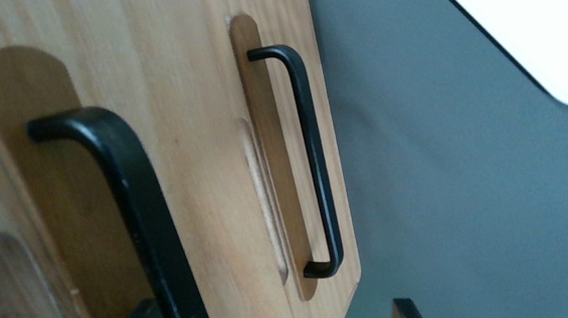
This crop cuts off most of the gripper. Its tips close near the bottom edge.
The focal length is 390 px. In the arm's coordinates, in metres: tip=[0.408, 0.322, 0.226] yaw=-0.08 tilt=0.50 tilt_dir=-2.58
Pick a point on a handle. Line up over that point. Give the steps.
Handle: pixel (149, 232)
Going straight down, the gripper lands at: (393, 129)
Error right in the image ≈ -0.021 m
Error up in the image ≈ 0.049 m (measured parallel to the ground, though from here the point appears below the landing spot)
Image right, in the arm's axes = (cos(yaw), sin(yaw)) = (cos(-0.08), sin(-0.08)) = (0.997, -0.080)
Image up, in the arm's axes = (-sin(yaw), cos(yaw)) = (0.080, 0.997)
Move = error right · image right + error up · image up = -0.021 · (0.997, -0.080) + 0.049 · (0.080, 0.997) = (-0.017, 0.051) m
New position = tip + move = (0.408, 0.322) + (-0.017, 0.051) = (0.391, 0.373) m
Distance to move = √((-0.017)² + 0.051²) = 0.054 m
Lined up before moving (within 0.02 m)? 0.054 ≥ 0.02, so no
